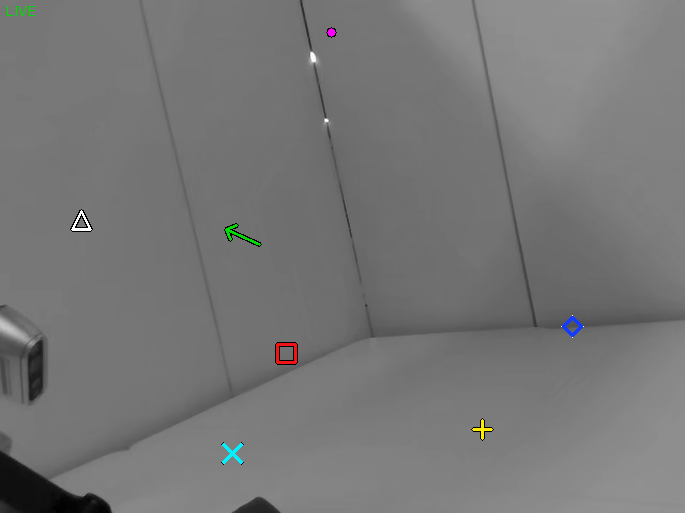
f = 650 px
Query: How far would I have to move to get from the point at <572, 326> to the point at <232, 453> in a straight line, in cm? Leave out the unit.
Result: 61.6
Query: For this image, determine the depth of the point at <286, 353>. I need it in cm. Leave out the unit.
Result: 124.0
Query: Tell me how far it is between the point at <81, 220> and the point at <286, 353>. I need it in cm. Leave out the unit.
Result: 45.2
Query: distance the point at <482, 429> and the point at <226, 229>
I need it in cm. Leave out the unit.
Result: 64.0
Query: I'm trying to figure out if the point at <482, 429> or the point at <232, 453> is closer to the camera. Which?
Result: point at <482, 429>
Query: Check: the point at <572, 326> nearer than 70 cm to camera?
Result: No
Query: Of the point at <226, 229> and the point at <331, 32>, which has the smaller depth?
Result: point at <226, 229>
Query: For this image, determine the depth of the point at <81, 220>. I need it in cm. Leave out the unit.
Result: 97.5
